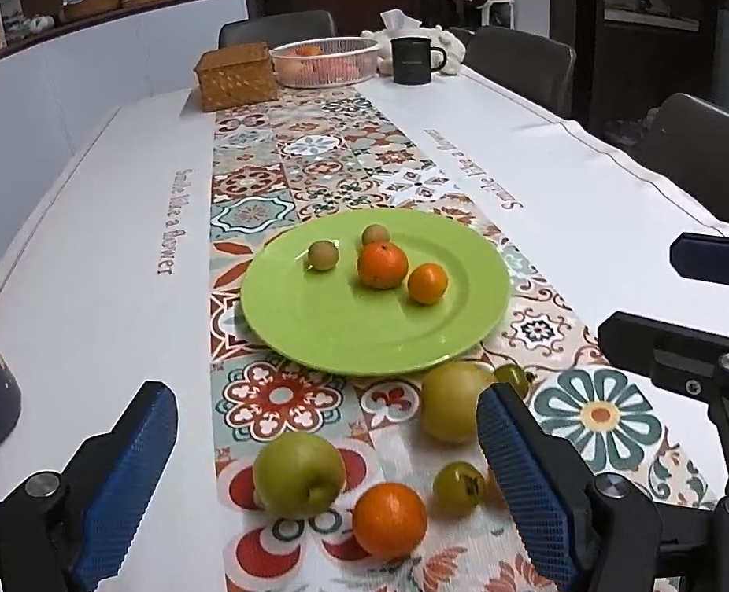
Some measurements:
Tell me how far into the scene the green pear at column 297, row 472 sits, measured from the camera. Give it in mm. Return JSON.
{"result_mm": 231}
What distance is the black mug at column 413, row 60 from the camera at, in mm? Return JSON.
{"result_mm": 915}
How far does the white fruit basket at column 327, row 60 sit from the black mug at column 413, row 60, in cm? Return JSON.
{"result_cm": 18.0}
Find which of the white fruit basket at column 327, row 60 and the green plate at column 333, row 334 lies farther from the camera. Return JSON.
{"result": "white fruit basket"}
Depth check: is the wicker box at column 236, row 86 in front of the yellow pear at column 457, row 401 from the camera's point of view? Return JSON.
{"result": false}
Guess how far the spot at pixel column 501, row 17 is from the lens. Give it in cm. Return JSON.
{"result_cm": 193.6}
